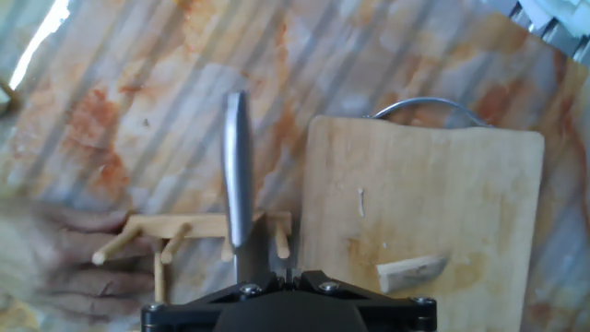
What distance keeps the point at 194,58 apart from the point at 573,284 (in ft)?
1.522

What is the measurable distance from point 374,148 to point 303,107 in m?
0.079

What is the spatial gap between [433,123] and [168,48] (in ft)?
0.880

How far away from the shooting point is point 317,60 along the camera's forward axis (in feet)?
1.323

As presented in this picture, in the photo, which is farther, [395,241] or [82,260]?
[395,241]

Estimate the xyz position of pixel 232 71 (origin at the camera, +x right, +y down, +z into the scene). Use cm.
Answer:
(-6.2, -8.7, 39.7)

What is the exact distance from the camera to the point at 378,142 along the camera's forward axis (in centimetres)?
40.0

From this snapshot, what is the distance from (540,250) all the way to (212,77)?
38.6 cm

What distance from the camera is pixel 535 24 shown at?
16.65 inches

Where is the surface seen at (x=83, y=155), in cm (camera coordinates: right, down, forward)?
(-20.0, -0.6, 39.1)

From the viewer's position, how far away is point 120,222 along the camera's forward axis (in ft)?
1.171

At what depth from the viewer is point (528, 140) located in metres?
0.414

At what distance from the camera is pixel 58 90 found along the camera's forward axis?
38.3 cm

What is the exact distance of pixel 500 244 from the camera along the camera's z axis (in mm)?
421

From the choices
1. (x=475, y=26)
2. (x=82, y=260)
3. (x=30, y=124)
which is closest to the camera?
(x=82, y=260)

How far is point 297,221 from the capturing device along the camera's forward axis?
16.41 inches

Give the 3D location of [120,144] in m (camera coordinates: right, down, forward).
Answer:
(-0.167, -0.017, 0.393)

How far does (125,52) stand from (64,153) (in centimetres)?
11.0

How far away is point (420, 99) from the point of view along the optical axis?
41.3cm

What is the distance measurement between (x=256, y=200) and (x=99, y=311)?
6.50 inches

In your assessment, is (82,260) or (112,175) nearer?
(82,260)

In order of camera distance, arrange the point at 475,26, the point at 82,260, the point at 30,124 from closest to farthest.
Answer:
the point at 82,260
the point at 30,124
the point at 475,26
